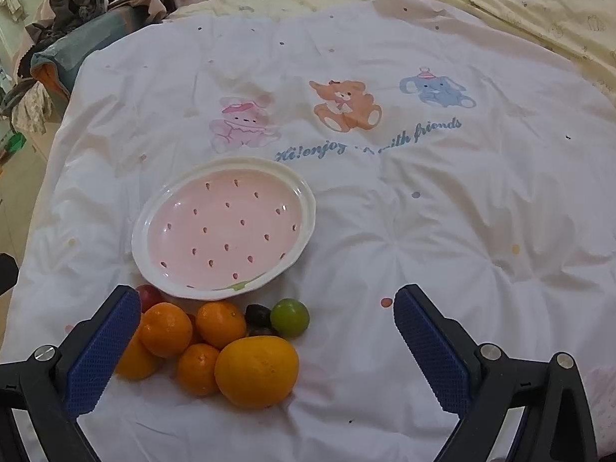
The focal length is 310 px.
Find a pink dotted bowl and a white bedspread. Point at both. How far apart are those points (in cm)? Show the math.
Pink dotted bowl: pixel (236, 220), depth ≈ 34.8 cm
White bedspread: pixel (458, 157), depth ≈ 31.8 cm
Difference across the image ≈ 27.6 cm
Depth difference = 34.8 - 31.8 = 3.0 cm
Distance = √(difference across the image² + depth difference²) = √(27.6² + 3.0²) = 27.8 cm
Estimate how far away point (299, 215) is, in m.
0.320
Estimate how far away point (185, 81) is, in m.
0.578
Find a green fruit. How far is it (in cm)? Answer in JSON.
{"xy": [289, 315], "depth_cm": 23.6}
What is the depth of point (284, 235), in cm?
31.8
